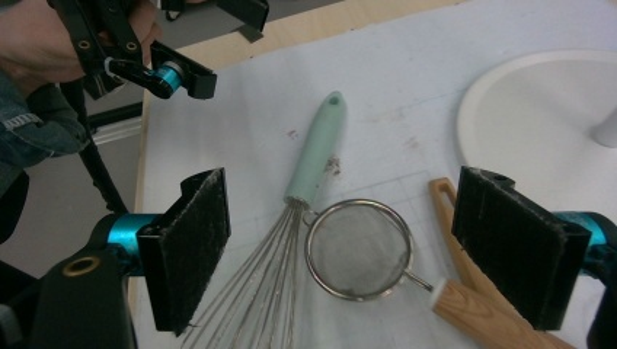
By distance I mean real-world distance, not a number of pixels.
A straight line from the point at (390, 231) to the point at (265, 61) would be 0.244 m long.
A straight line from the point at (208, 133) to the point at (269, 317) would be 0.188 m long.
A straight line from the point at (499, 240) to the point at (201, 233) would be 0.076 m long.
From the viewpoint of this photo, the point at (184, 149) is 0.309 m away.
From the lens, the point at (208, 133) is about 0.316 m away.
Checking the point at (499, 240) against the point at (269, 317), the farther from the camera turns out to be the point at (269, 317).
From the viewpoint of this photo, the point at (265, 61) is 0.365 m away.
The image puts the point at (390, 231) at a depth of 0.231 m.
